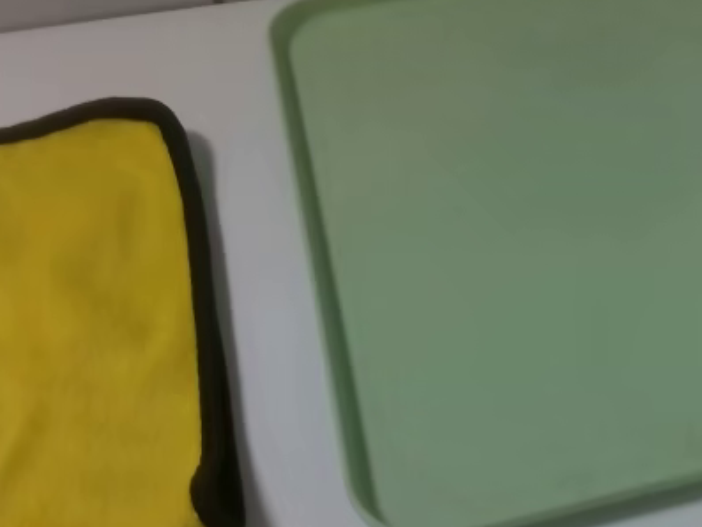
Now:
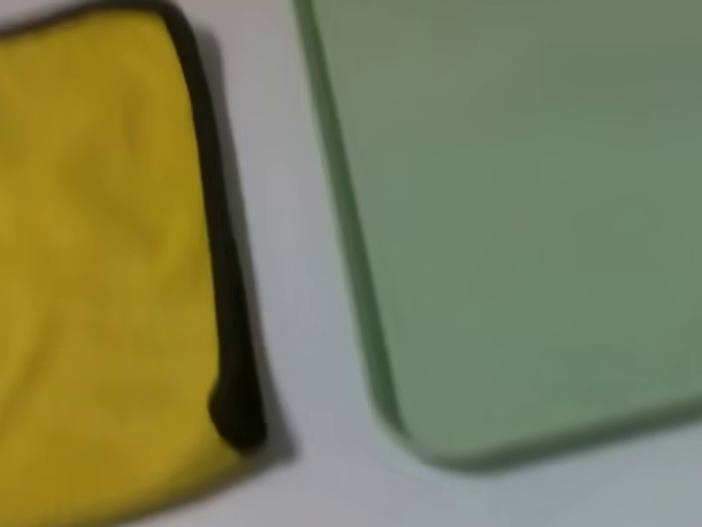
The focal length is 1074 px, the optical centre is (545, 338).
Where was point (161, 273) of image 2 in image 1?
[148, 365]
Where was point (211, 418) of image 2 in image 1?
[192, 504]
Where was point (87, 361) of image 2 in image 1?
[73, 450]
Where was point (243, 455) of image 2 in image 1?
out of view
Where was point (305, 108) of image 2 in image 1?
[291, 210]
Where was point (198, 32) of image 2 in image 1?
[192, 138]
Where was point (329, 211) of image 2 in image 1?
[312, 306]
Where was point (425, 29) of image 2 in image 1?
[407, 136]
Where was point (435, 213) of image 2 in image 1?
[414, 308]
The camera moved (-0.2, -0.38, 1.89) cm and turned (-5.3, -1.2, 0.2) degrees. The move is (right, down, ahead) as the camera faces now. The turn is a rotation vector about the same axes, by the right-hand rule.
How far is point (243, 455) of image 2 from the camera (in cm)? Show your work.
In image 1: out of view, so can't triangulate
Depth by eye ≈ 40.8 cm
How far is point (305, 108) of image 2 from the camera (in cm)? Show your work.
In image 1: (291, 210)
Lens distortion: small
Without the rotation = (291, 210) rotated by (5.3, 1.2, -0.2) degrees = (310, 110)
Parallax in x = 310 - 305 = 5 px, too small to triangulate
Depth by eye ≈ 50.9 cm
